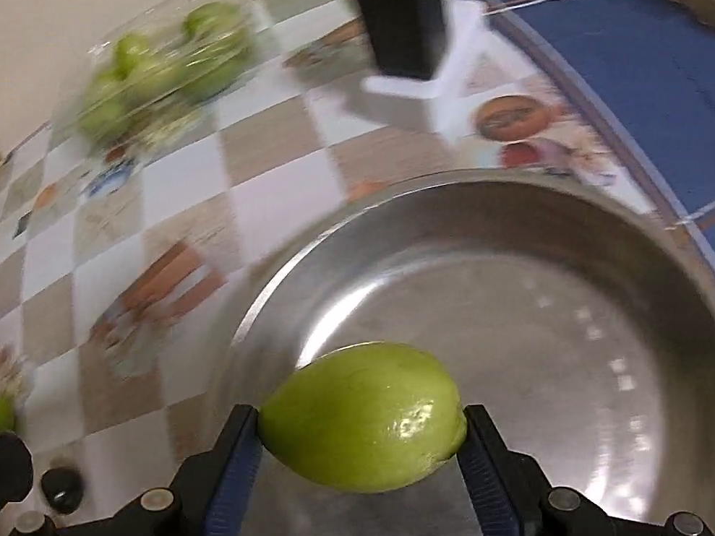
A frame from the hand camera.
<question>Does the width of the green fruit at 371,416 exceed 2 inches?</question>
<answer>No.</answer>
